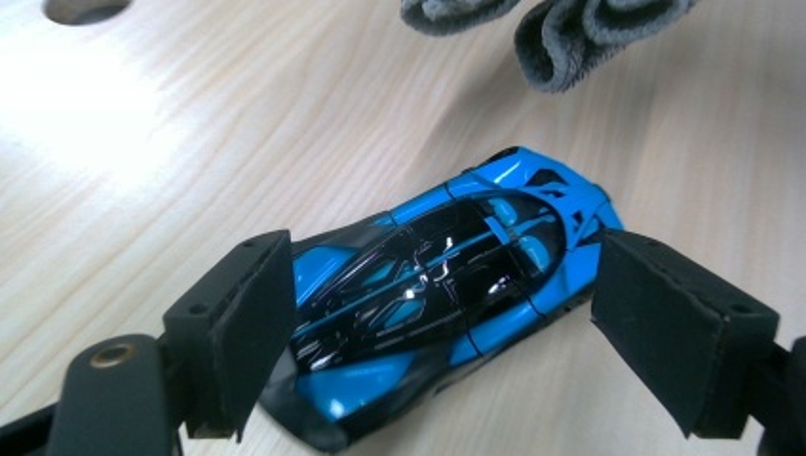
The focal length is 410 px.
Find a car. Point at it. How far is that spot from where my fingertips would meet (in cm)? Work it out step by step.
Where the fingertips would meet: at (438, 255), depth ≈ 11.4 cm
Car: at (432, 282), depth ≈ 13.6 cm
Forward = object depth - fingertip depth = 13.6 - 11.4 = 2.2 cm
Right of the fingertips ≈ 0.0 cm
Down from the fingertips ≈ 1.0 cm
Total distance = √(forward² + right² + down²) = √(2.2² + 0.0² + 1.0²) = 2.4 cm
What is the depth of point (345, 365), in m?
0.12
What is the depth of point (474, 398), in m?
0.15
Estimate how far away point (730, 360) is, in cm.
6.1
